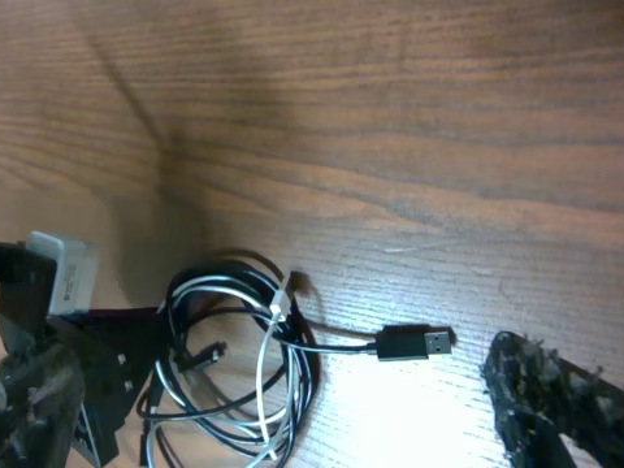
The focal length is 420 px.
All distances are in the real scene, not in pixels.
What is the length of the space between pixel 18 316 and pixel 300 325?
0.551 ft

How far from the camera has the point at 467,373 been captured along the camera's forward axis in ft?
0.769

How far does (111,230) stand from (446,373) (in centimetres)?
27.6

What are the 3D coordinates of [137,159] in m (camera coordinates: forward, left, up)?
(0.319, 0.138, 0.059)

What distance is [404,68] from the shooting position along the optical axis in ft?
0.748

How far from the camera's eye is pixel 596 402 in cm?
7.0

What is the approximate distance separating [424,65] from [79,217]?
30.6cm

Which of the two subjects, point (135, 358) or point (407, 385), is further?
point (135, 358)

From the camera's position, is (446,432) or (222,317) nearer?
(446,432)

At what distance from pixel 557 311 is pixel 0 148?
0.492m

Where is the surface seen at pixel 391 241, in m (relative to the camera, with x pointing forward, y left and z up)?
(0.243, -0.044, -0.004)

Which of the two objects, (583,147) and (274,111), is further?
(274,111)

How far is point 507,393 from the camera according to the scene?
87 mm

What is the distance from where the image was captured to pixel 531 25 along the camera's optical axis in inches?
7.98

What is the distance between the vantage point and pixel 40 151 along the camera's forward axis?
1.219 ft

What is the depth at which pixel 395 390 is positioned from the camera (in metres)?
0.253

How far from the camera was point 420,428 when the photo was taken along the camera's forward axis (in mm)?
249

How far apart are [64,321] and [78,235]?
0.504 ft

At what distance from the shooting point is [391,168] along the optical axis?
0.779 ft

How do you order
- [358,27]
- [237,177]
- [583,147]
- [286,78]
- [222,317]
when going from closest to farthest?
[583,147]
[358,27]
[286,78]
[237,177]
[222,317]

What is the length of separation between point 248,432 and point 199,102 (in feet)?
0.782

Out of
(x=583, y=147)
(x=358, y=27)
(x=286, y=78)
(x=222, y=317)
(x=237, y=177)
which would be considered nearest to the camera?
(x=583, y=147)

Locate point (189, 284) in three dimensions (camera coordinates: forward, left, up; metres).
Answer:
(0.299, 0.090, -0.036)
